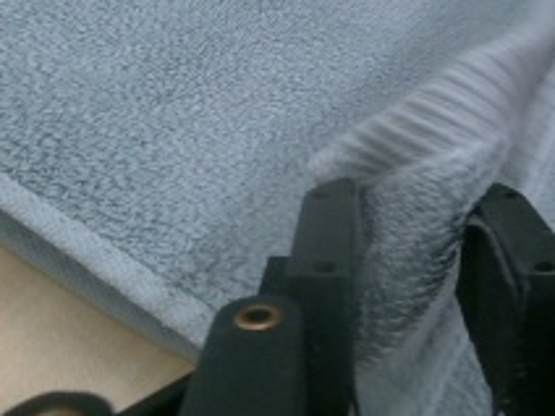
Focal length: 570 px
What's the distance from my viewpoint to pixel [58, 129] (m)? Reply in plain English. About 0.173 metres from the camera.
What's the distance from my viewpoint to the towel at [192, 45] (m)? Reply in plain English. About 0.201 metres from the camera.
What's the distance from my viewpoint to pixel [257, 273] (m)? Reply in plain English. About 0.152 metres from the camera.
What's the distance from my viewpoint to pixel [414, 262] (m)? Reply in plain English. About 0.101 metres from the camera.
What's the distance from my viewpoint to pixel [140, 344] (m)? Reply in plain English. About 0.137 metres from the camera.
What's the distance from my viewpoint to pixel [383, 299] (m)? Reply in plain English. About 0.104 metres from the camera.
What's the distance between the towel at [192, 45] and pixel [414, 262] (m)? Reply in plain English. I'd say 0.131 metres.
